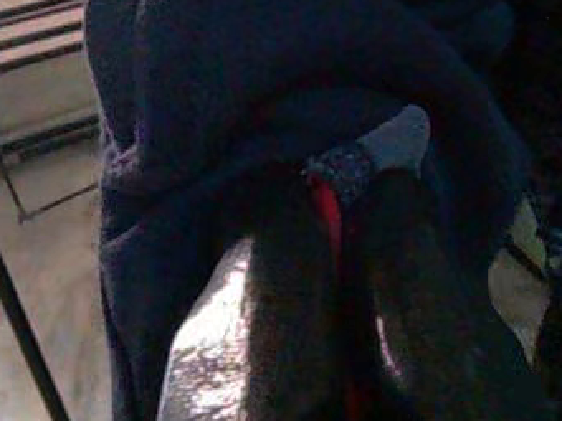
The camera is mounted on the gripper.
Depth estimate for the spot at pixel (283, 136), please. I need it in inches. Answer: It's roughly 3.6 inches from the lens.
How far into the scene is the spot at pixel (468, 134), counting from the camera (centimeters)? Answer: Somewhere near 10.9 centimeters.
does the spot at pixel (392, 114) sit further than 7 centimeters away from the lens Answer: Yes.
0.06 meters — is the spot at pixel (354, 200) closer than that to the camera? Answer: No.
